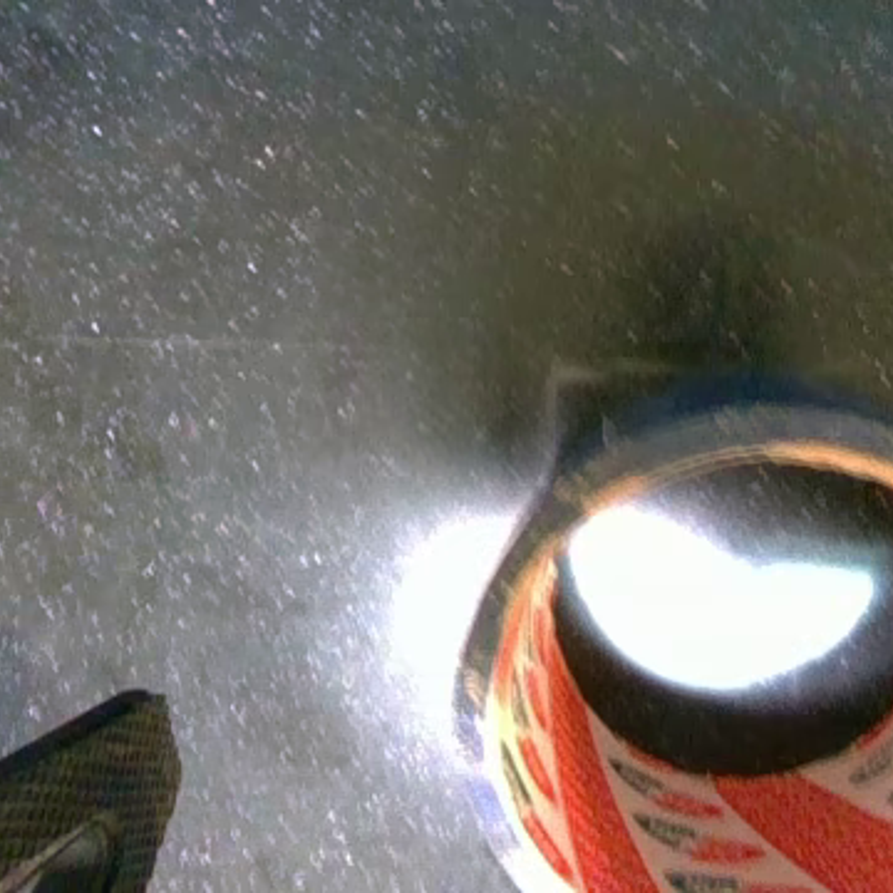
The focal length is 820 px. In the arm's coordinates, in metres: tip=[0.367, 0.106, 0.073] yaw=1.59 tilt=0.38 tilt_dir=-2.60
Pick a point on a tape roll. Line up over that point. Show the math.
Tape roll: at (606, 819)
Spot straight below the gripper: (620, 548)
Gap right in the picture ≈ 0.002 m
Gap up in the picture ≈ -0.044 m
Picture right, in the arm's axes = (cos(yaw), sin(yaw)) = (cos(1.59), sin(1.59)) = (-0.019, 1.000)
Picture up, in the arm's axes = (-sin(yaw), cos(yaw)) = (-1.000, -0.019)
Move = gap right × picture right + gap up × picture up = 0.002 × (-0.019, 1.000) + (-0.044) × (-1.000, -0.019) = (0.044, 0.003) m
New position = tip + move = (0.367, 0.106) + (0.044, 0.003) = (0.411, 0.109) m
Distance to move = √(0.044² + 0.003²) = 0.044 m
Lined up before moving (within 0.02 m)? 0.044 ≥ 0.02, so no
